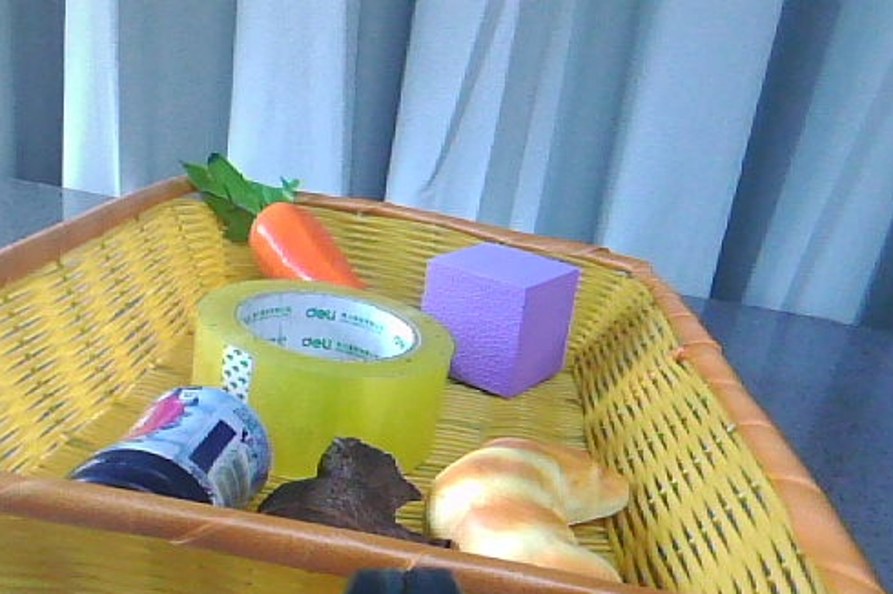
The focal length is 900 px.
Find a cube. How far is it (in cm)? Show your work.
Position in the image: (502, 299)
Endpoints: (421, 305), (567, 332)
Size in pixels = sqrt((567 - 421)**2 + (332 - 305)**2) = 148 px
True size ~ 7.9 cm
Depth = focal length * true size / size in pixels = 900 * 7.9 / 148 = 48.0 cm
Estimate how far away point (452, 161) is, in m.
0.712
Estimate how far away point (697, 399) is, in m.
0.366
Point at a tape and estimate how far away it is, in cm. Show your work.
Position in the image: (330, 363)
Endpoints: (193, 374), (442, 388)
Size in pixels = sqrt((442 - 193)**2 + (388 - 374)**2) = 249 px
True size ~ 10.1 cm
Depth = focal length * true size / size in pixels = 900 * 10.1 / 249 = 36.5 cm
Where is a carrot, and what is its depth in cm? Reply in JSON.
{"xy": [294, 246], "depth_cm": 48.7}
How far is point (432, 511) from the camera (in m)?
0.315
